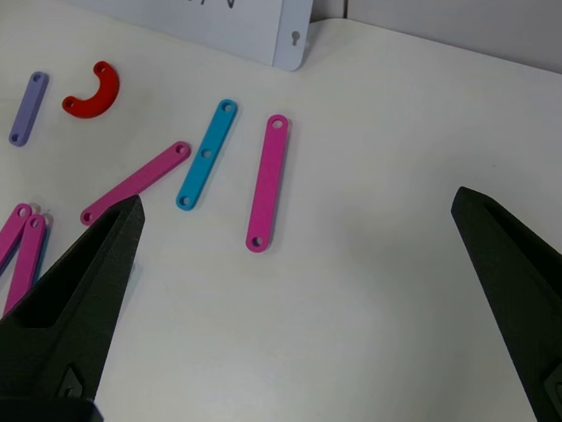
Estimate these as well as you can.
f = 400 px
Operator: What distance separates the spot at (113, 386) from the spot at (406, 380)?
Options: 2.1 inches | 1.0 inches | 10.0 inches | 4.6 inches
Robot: 10.0 inches
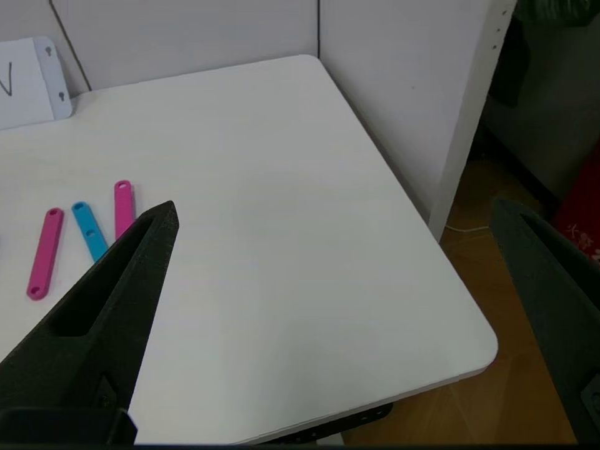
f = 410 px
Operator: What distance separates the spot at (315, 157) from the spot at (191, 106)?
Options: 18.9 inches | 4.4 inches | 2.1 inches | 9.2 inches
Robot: 9.2 inches
